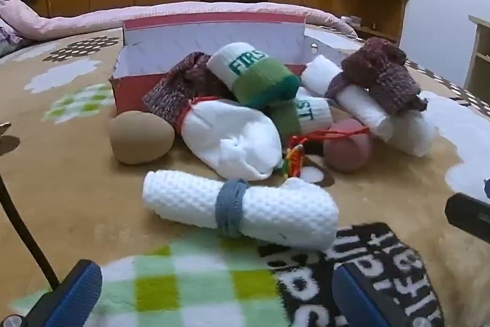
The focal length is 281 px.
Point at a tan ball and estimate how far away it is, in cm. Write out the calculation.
Position in the image: (140, 137)
Endpoints: (109, 138), (175, 138)
Apparent span = 175 − 109 = 66 px
Physical span ≈ 4.8 cm
Distance from the camera = focal length × physical span ÷ apparent span = 281 × 4.8 ÷ 66 = 20.4 cm
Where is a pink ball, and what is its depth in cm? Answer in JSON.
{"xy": [346, 145], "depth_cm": 18.7}
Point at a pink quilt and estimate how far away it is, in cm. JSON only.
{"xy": [184, 7], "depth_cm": 100.4}
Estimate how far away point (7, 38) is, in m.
0.77
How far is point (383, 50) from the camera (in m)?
0.17
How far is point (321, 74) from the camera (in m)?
0.23
